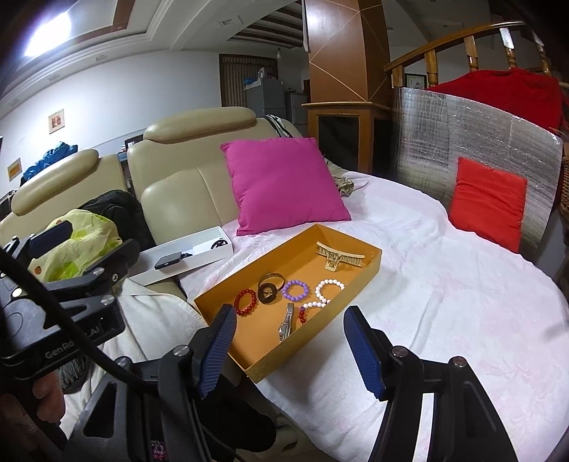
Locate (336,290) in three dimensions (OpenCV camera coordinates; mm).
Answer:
(102, 84, 443)

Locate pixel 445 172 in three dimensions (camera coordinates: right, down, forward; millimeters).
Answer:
(839, -417, 882)

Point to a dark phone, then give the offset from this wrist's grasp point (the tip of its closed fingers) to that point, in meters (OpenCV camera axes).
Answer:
(166, 262), offset (-0.303, -0.007, 0.357)

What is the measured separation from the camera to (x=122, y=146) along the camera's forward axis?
2.640 metres

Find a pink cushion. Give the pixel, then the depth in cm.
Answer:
(285,181), 67.4 cm

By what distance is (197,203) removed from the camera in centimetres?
68.3

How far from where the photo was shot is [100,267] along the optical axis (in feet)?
0.299

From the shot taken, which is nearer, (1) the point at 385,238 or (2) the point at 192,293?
(2) the point at 192,293

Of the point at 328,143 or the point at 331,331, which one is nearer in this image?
the point at 331,331

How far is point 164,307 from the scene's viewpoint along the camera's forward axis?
0.443 metres

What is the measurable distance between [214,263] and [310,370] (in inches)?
15.51

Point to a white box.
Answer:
[199,248]

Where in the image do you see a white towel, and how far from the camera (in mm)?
(444,302), 376 mm

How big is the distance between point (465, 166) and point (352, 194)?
641 millimetres

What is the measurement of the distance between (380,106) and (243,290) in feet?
3.518

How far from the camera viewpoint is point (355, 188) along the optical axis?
831 millimetres

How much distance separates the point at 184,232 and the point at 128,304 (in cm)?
31.4

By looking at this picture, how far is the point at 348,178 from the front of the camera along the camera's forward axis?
0.874m

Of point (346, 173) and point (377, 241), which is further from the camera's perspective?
point (346, 173)

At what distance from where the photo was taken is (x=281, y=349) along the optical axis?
0.311 m

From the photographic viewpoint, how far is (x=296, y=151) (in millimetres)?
725
